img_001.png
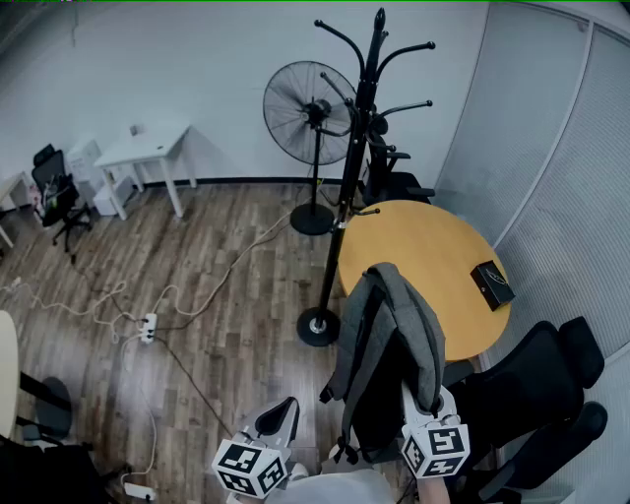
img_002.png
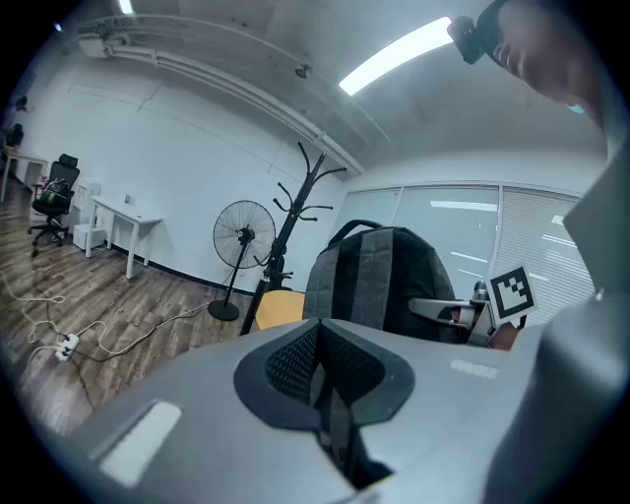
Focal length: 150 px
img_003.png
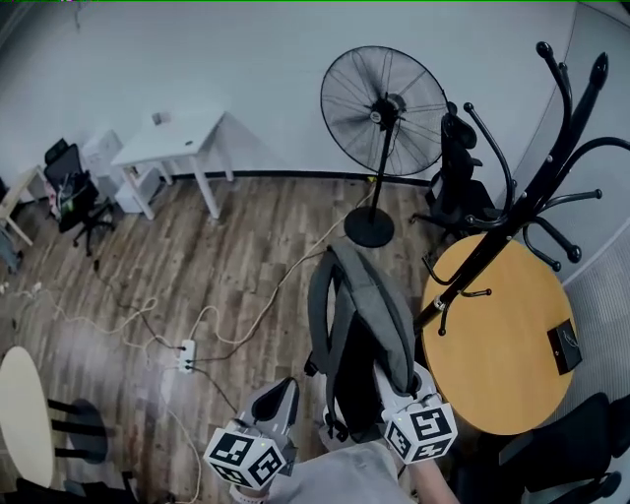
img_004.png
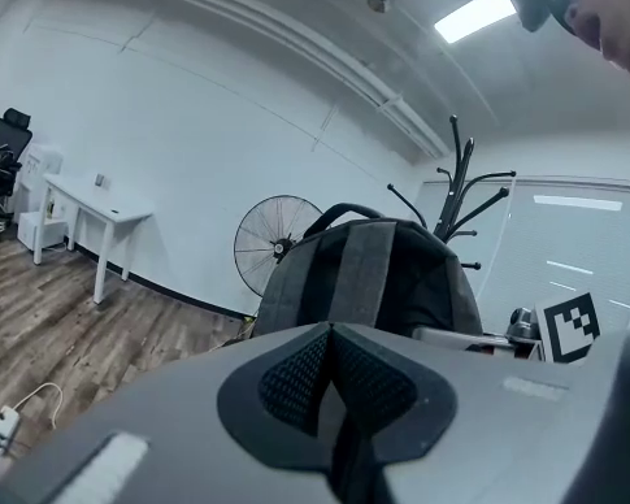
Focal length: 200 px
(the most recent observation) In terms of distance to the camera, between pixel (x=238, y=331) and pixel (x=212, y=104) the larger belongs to pixel (x=238, y=331).
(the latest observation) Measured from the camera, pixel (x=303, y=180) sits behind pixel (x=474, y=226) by 1.6 feet.
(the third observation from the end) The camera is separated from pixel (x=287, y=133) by 6.6 feet.
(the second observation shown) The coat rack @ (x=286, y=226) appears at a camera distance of 2.4 feet.
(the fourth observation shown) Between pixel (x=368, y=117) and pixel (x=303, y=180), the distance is 3.7 feet.
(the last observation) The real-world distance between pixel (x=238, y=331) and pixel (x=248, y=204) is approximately 4.1 feet.
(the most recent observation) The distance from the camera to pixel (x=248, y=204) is 5.8 feet.
